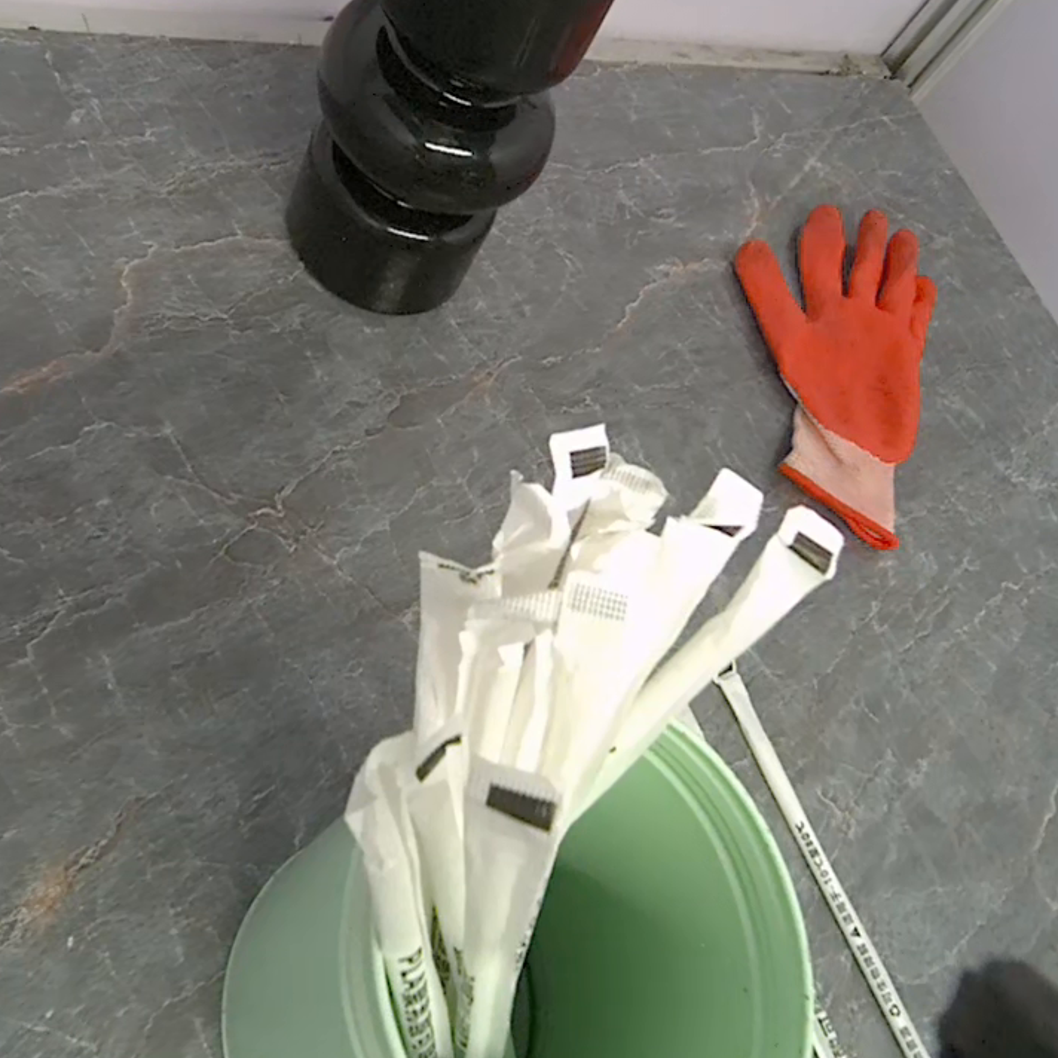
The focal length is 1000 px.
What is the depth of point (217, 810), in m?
0.343
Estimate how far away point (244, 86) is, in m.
0.509
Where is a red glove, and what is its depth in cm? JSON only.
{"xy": [846, 348], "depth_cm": 56.8}
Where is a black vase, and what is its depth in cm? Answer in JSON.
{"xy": [450, 51], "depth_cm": 35.5}
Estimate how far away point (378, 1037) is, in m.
0.190
